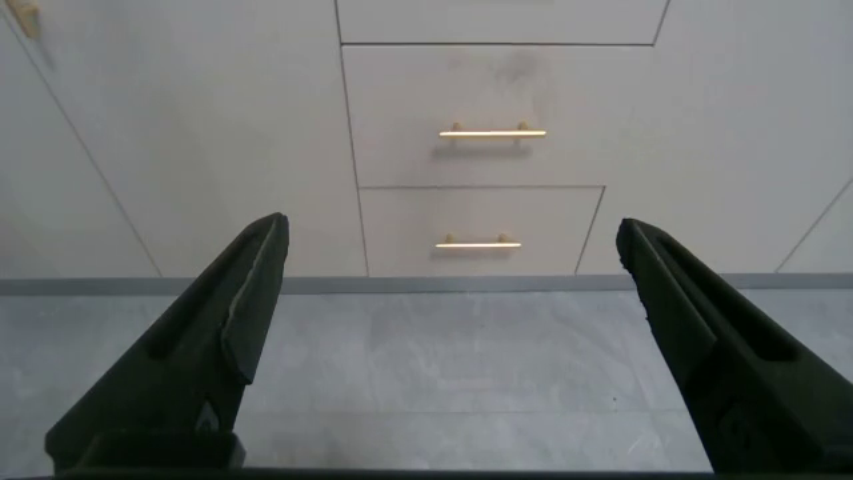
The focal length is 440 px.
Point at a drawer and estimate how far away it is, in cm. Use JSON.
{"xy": [540, 218], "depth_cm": 73.2}
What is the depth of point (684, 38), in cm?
54.1
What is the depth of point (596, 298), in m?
0.912
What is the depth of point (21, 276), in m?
0.821
